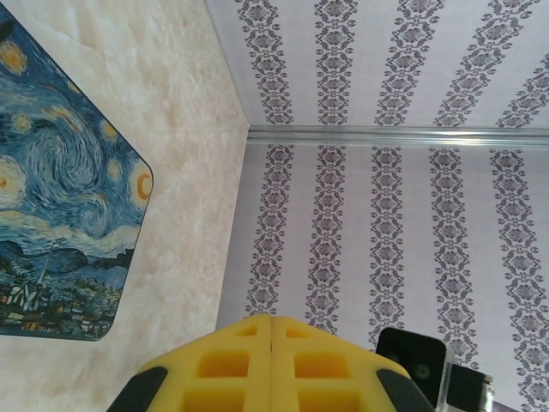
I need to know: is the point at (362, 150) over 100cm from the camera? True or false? False
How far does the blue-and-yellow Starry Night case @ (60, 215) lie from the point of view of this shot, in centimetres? I'd say 17.8cm.
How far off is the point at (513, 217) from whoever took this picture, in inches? 28.7in, roughly.
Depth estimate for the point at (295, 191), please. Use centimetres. I'd estimate 83.8cm.
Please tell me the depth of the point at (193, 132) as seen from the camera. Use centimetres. 51.6cm from the camera.
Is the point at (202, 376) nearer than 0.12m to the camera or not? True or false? True
